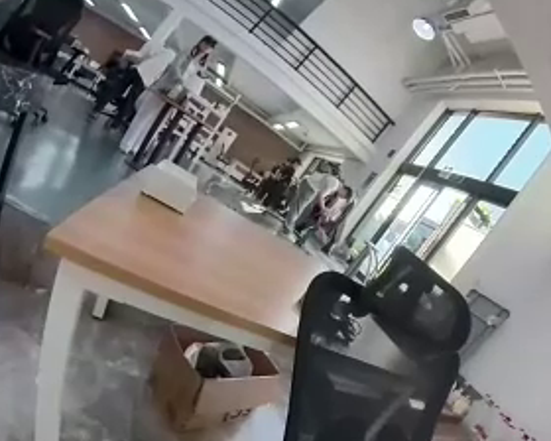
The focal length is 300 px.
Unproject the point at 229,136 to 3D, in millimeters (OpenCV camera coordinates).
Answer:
(-1017, -1797, 6967)

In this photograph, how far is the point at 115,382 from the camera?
3.840 ft

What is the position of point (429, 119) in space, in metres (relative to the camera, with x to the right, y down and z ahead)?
(3.211, -2.457, 6.240)

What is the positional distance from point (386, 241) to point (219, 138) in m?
4.16

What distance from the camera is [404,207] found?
5.78m

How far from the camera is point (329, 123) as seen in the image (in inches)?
270.14

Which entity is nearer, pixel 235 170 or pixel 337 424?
pixel 337 424

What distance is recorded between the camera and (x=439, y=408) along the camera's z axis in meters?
0.61

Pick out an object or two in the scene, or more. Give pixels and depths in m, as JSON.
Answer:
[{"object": "wooden table", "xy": [191, 260], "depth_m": 0.705}, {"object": "cardboard box", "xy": [213, 388], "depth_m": 1.043}]

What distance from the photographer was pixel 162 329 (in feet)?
5.55

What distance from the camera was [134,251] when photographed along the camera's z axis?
604mm

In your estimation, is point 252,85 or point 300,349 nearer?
point 300,349

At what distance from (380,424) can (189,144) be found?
380.9 cm

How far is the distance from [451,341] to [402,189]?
19.461ft

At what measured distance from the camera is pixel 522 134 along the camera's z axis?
423.8 cm

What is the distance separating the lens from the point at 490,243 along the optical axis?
131.36 inches

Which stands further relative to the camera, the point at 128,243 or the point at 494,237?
the point at 494,237

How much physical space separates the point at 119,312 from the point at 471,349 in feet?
11.06
